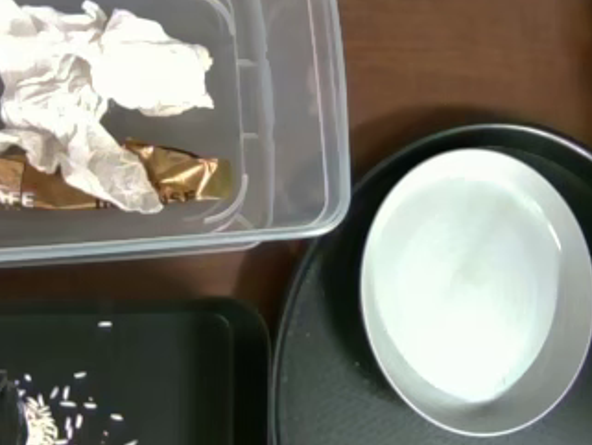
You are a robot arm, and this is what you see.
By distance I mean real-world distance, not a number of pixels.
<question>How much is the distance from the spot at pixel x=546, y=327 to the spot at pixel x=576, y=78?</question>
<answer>206 mm</answer>
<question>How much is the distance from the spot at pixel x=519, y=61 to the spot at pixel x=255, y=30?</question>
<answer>217 mm</answer>
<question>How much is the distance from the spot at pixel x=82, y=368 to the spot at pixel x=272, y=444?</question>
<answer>111 mm</answer>
